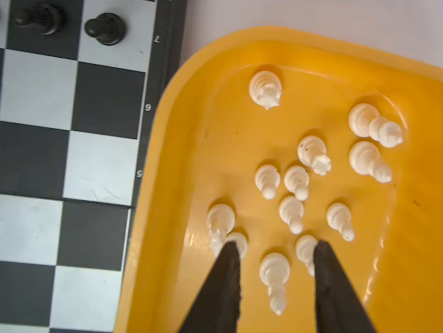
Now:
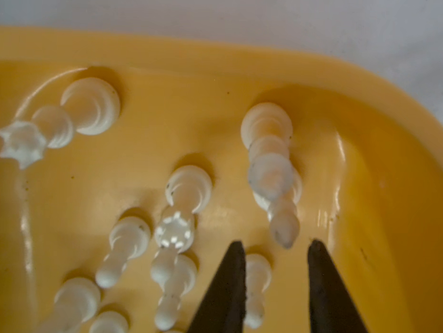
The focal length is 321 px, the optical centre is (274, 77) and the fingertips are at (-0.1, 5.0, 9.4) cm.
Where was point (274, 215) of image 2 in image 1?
[378, 164]
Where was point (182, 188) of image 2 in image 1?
[313, 146]
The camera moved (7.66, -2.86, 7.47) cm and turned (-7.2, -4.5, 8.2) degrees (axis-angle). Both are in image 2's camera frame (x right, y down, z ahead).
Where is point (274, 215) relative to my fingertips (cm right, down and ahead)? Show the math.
Match in image 1: (378, 164)
Lens distortion: small
With the camera's turn undone = (378, 164) rotated by (7.2, 4.5, -8.2) degrees = (413, 107)
Shift in x = 413 - 274 = 139 px
Pixels from centre = 413 - 274 = 139 px
Depth = (focal length * move right - pixels from centre * move ahead) / shift = (321 * 7.66 - 139 * 7.47) / 139 = (2458.86 - 1038.33) / 139 = 1420.53 / 139 = 10.2 cm
Right of the camera: about 0.0 cm
Down from the camera: about 4.1 cm
From the fingertips = (right, down, depth) - fingertips = (0.0, 4.1, 10.2) - (-0.1, 5.0, 9.4) = (0.1, -0.9, 0.8) cm
Between the fingers? maybe
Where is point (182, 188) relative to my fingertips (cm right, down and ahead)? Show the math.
Match in image 1: (313, 146)
Lens distortion: small
With the camera's turn undone = (313, 146) rotated by (7.2, 4.5, -8.2) degrees = (344, 97)
Shift in x = 344 - 182 = 162 px
Pixels from centre = 344 - 274 = 70 px
Depth = (focal length * move right - pixels from centre * move ahead) / shift = (321 * 7.66 - 70 * 7.47) / 162 = (2458.86 - 522.9) / 162 = 1935.96 / 162 = 12.0 cm
Right of the camera: about -3.5 cm
Down from the camera: about 3.9 cm
From the fingertips = (right, down, depth) - fingertips = (-3.5, 3.9, 12.0) - (-0.1, 5.0, 9.4) = (-3.4, -1.1, 2.6) cm
Between the fingers? no
